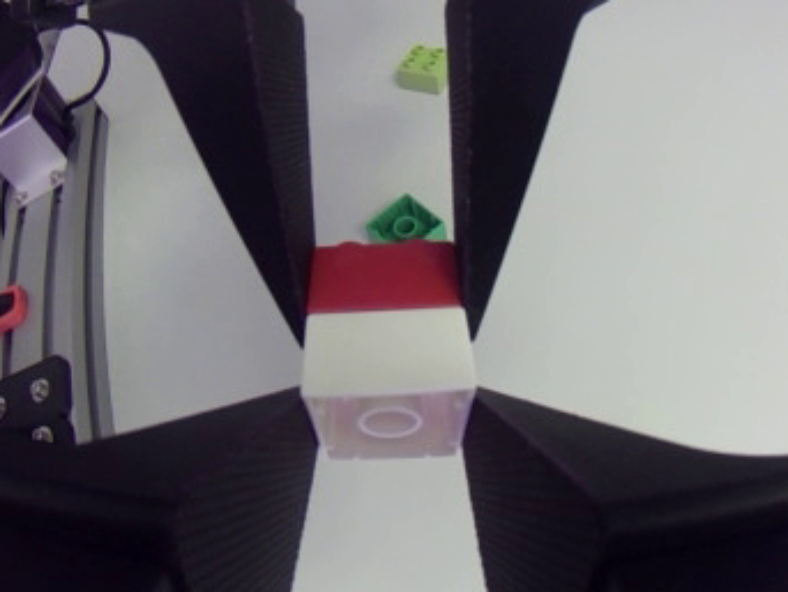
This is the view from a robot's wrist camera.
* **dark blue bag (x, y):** Not in the image
* **pixel of the white brick:** x=388, y=390
